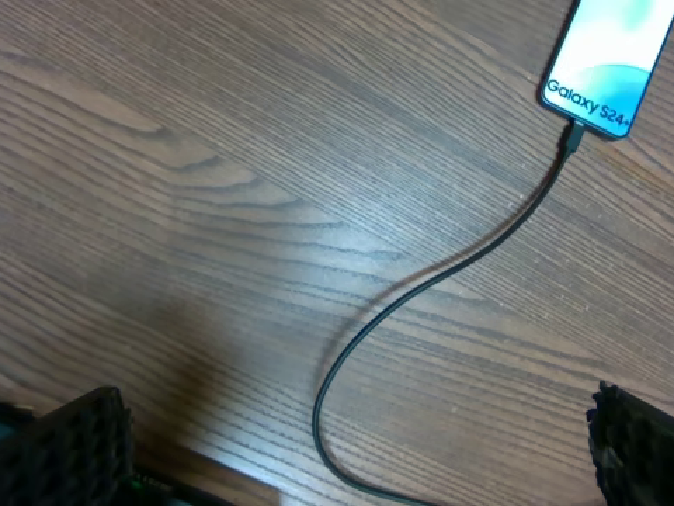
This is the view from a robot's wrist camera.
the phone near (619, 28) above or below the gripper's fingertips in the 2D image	above
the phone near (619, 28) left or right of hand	right
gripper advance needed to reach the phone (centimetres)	30
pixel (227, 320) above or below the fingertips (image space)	above
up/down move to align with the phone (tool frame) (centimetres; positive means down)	-7
